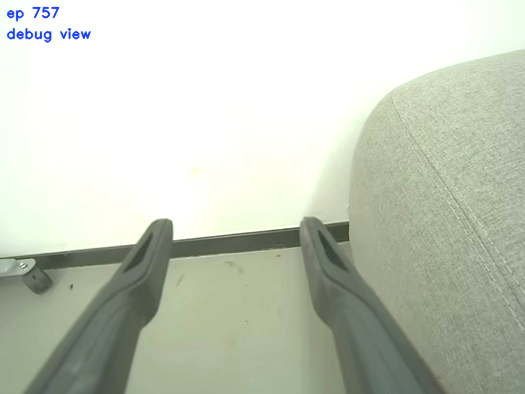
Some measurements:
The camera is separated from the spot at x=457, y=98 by 27.8cm.
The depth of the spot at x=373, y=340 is 6.6cm.
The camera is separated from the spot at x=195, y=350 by 51.4cm.
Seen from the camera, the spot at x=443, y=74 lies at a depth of 33.2cm.
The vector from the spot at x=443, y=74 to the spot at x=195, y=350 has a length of 51.0cm.
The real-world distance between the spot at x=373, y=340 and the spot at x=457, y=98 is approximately 27.9cm.
